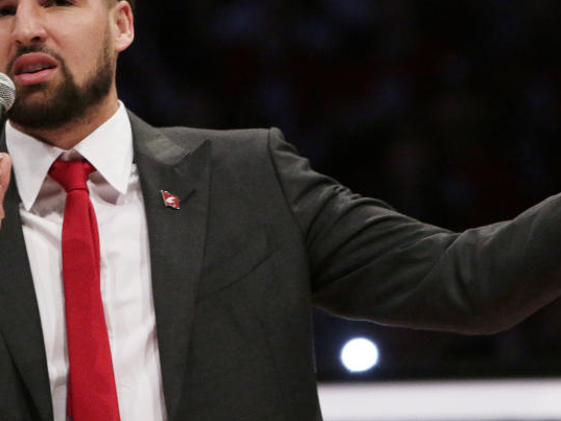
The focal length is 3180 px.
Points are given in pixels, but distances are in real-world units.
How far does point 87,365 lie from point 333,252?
2.09 ft

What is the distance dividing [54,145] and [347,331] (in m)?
5.03

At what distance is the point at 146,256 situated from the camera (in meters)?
4.78

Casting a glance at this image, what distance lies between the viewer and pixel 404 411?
638 cm

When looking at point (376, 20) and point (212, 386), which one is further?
point (376, 20)

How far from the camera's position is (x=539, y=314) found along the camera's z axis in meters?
10.4

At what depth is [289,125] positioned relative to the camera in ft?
40.3

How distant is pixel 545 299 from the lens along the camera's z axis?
14.9ft

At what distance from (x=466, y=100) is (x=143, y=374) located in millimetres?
7134

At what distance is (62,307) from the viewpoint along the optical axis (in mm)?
4626

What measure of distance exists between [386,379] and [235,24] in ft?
22.6

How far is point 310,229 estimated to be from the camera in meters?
4.99

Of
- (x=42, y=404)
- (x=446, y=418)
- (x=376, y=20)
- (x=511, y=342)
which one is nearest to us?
(x=42, y=404)

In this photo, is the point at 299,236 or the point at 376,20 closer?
the point at 299,236

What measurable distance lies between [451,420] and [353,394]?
0.71 feet

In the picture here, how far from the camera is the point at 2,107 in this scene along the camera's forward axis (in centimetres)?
442

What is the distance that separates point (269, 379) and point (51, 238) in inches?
15.8

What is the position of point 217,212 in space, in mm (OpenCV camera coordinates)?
(-97, 3, 4920)

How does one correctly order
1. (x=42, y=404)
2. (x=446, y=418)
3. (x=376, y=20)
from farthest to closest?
(x=376, y=20), (x=446, y=418), (x=42, y=404)

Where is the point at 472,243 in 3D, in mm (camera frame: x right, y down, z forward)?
(284, 49, 4704)

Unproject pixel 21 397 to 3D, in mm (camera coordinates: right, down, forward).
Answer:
(-362, 261, 4457)

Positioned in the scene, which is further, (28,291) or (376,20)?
(376,20)

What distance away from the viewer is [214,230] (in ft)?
16.0
